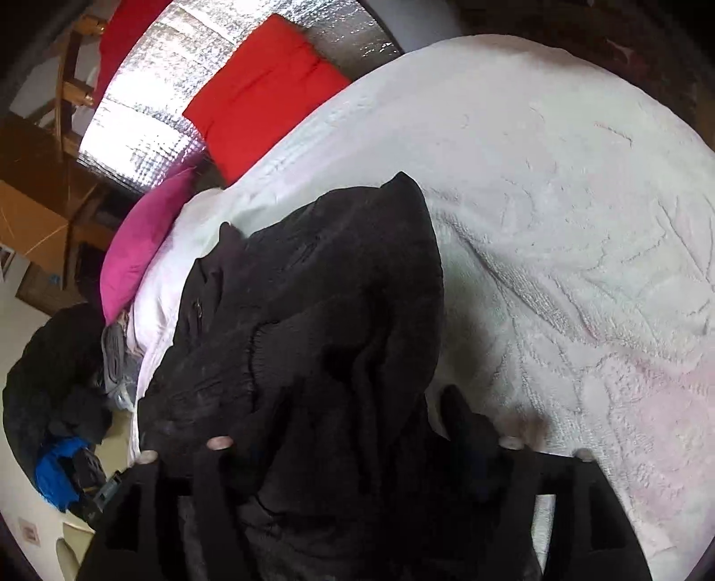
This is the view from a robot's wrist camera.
Operator: If I drew a straight line from pixel <405, 216> to pixel <463, 312>, how long would it be, in cm? Leave out the unit.
Robot: 6.1
Operator: What's the depth to pixel <554, 408>, in cm? Leave out the unit.
Robot: 9.5
Operator: Next: pixel <178, 131> or pixel <464, 434>, which is closer to the camera?
Robot: pixel <464, 434>
Operator: the depth at pixel <463, 312>, in cm? Leave out the unit.
Robot: 14.4
Operator: Could you tell me how far apart pixel <464, 434> and pixel <178, 131> really are, in cm? Leave out the unit.
Robot: 104.0
Operator: What's the camera depth reading for pixel <405, 216>, in cm? Leave out the unit.
Robot: 13.8
Operator: In this photo, does pixel <532, 251> lie less than 5.4 centimetres from the point the shot was taken from?
Robot: No
